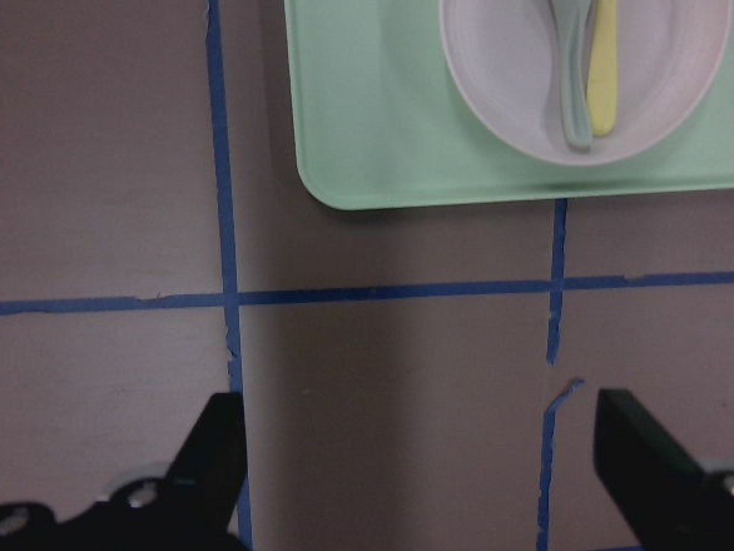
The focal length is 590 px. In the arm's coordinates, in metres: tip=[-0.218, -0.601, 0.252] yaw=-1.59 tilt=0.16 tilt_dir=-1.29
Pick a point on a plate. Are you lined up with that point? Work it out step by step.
Plate: pixel (495, 14)
Spot straight below the gripper: (344, 263)
Offset right in the picture: about 0.101 m
Offset up in the picture: about 0.163 m
Picture right, in the arm's axes = (cos(yaw), sin(yaw)) = (cos(-1.59), sin(-1.59)) = (-0.019, -1.000)
Picture up, in the arm's axes = (-sin(yaw), cos(yaw)) = (1.000, -0.019)
Move = offset right * picture right + offset up * picture up = 0.101 * (-0.019, -1.000) + 0.163 * (1.000, -0.019) = (0.161, -0.104) m
New position = tip + move = (-0.218, -0.601) + (0.161, -0.104) = (-0.057, -0.705) m
Length of the move = sqrt(0.161^2 + (-0.104)^2) = 0.192 m
Lined up (within 0.02 m)? 0.192 >= 0.02, so no
